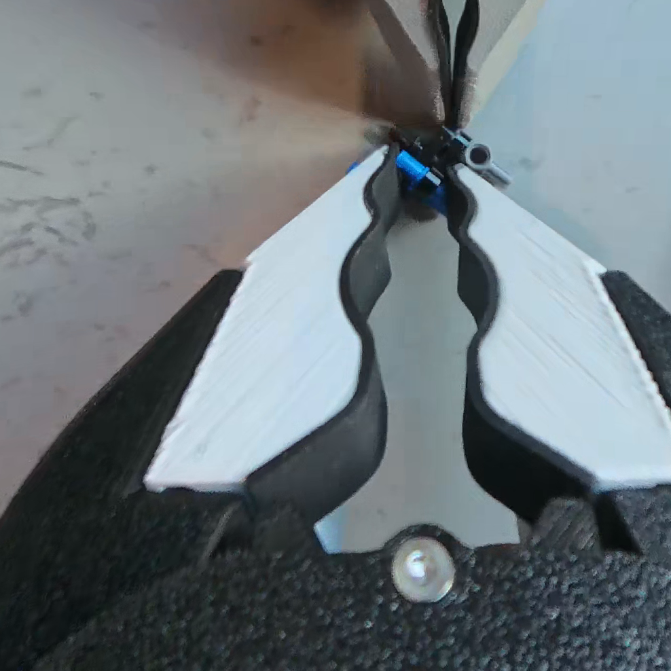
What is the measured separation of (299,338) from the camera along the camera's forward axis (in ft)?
0.282

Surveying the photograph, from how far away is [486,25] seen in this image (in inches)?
4.23

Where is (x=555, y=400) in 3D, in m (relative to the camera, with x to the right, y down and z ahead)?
(0.030, 0.008, 0.072)

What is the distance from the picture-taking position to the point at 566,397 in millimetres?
73

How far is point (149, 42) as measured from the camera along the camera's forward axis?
0.151 meters

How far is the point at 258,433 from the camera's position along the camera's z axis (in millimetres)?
75

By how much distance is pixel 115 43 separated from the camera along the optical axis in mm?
152

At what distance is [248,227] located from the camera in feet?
0.513

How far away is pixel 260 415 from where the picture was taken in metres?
0.077

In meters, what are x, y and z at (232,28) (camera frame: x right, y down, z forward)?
(-0.029, -0.087, 0.148)

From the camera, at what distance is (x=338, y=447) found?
0.074m

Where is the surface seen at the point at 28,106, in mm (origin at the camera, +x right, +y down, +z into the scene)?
(-83, -65, 158)
